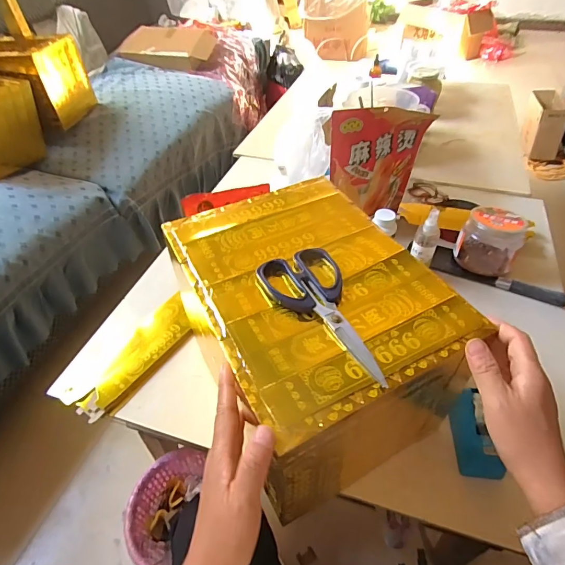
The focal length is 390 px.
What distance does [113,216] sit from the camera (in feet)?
4.239

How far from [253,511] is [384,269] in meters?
0.282

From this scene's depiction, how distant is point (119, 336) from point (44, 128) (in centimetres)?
97.7

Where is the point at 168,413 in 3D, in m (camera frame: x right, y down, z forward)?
(-0.177, 0.203, 0.610)

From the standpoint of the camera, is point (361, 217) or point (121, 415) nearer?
point (361, 217)

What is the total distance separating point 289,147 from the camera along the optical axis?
2.939ft

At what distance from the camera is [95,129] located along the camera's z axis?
1407 mm

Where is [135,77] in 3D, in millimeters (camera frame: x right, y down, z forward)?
(-625, -873, 1691)

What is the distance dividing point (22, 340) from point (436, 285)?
108.4 cm

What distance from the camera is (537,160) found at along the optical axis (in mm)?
2040

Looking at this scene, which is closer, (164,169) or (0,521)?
(0,521)

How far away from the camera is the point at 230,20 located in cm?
234.9

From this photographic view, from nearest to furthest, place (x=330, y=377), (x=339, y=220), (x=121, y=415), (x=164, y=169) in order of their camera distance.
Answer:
(x=330, y=377) → (x=339, y=220) → (x=121, y=415) → (x=164, y=169)

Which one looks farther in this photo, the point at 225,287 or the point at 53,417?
the point at 53,417

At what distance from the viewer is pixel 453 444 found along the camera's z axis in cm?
53.8

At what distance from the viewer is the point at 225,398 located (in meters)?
0.356

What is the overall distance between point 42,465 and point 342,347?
1085mm

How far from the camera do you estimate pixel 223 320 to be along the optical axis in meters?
0.406

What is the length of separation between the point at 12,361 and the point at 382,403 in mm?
1069

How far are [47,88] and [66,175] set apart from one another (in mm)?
270

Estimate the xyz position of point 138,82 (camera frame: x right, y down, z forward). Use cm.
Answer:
(-60.1, -83.5, 165.5)

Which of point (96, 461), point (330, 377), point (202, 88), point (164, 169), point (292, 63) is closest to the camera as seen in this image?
point (330, 377)

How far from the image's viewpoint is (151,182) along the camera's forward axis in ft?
4.491
